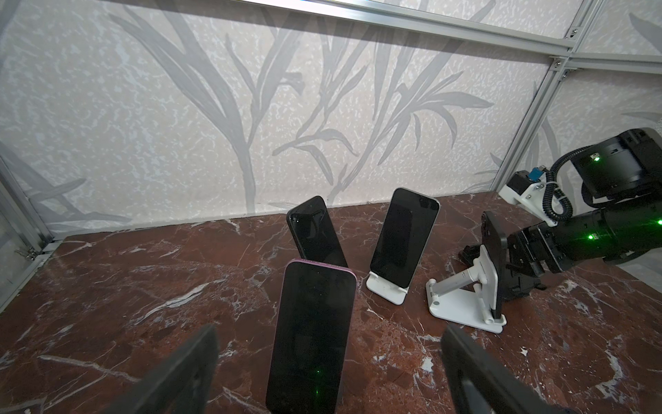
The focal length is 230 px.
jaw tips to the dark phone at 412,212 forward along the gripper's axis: 0.254m.
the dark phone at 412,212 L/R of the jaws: Right.
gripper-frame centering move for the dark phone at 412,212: 0.128m to the right, then 0.082m down.
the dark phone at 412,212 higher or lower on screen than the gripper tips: Higher.
